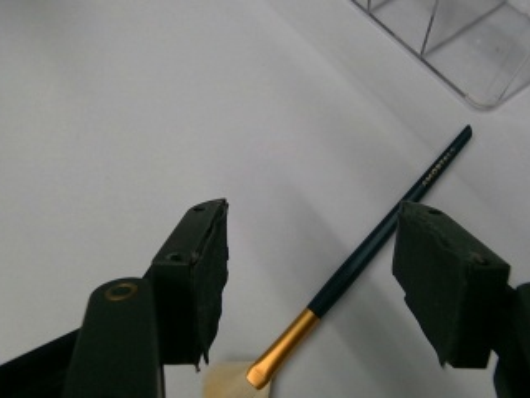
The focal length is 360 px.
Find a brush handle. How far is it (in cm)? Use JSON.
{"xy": [338, 284], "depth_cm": 14.6}
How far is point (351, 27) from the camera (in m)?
0.195
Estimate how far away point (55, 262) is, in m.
0.175
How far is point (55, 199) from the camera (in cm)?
18.7
